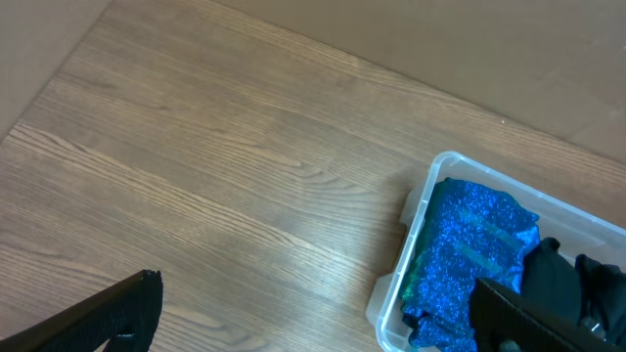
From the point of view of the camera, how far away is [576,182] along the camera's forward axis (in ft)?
1.99

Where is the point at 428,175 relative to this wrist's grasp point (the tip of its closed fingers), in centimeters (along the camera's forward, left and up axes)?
(34.1, -15.7, 3.6)

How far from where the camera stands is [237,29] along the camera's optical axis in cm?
63.3

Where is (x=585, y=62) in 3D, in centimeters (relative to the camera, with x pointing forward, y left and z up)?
(47.0, -40.4, 17.3)

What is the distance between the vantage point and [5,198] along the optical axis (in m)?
0.50

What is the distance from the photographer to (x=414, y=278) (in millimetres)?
404

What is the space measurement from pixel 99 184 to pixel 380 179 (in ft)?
1.56

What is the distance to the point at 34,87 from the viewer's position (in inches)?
21.53

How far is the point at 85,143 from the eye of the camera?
1.764ft

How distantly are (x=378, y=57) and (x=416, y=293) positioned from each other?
44.2cm

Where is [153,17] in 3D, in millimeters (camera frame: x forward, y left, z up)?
(623, 321, 318)

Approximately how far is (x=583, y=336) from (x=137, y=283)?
102 mm

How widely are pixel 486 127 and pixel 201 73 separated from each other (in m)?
0.56

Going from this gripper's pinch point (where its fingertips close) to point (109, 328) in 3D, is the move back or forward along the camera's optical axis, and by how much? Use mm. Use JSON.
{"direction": "back", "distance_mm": 23}

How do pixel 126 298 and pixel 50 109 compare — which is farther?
pixel 50 109

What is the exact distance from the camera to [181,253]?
50.0 cm

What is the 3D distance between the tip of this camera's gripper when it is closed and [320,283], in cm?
43.3

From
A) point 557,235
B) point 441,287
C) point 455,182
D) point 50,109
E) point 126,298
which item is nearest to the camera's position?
point 126,298

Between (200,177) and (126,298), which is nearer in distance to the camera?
(126,298)

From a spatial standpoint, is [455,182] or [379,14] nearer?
[455,182]

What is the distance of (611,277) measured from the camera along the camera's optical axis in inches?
16.17

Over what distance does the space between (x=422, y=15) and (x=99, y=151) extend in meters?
0.58

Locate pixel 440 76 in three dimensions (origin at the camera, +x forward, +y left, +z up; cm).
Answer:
(60.5, -24.0, 19.3)

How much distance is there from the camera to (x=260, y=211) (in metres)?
0.53

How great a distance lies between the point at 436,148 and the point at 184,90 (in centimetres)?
48.2

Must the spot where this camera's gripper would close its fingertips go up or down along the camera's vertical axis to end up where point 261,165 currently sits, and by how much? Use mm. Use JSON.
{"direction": "up", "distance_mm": 54}

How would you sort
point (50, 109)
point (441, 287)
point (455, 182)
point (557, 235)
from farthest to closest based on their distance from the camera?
point (50, 109) > point (557, 235) > point (455, 182) > point (441, 287)
